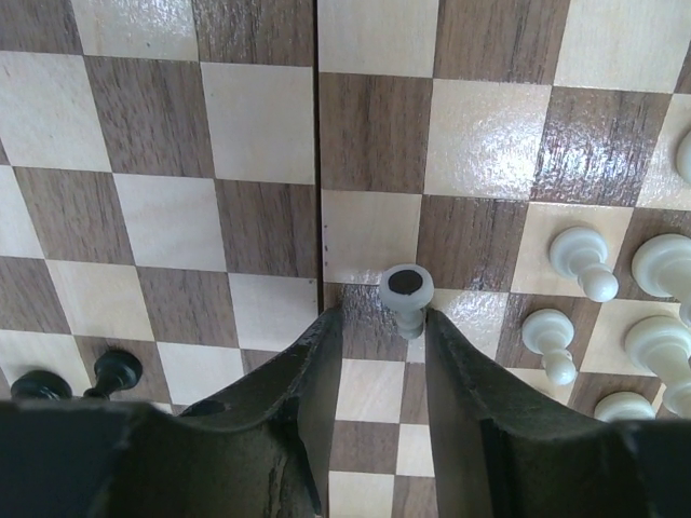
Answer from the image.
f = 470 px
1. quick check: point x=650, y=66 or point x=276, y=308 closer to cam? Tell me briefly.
Going with point x=650, y=66.
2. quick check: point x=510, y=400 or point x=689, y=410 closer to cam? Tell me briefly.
Going with point x=510, y=400.
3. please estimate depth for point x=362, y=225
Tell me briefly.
Roughly 5.3 inches.
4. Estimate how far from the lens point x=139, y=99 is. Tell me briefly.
Roughly 5.0 inches from the viewpoint.
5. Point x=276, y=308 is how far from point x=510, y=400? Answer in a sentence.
My estimate is 3.6 inches.
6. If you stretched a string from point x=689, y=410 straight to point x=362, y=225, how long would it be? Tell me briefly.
About 4.0 inches, straight-line.
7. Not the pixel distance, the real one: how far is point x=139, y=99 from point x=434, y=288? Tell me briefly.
Just about 3.8 inches.
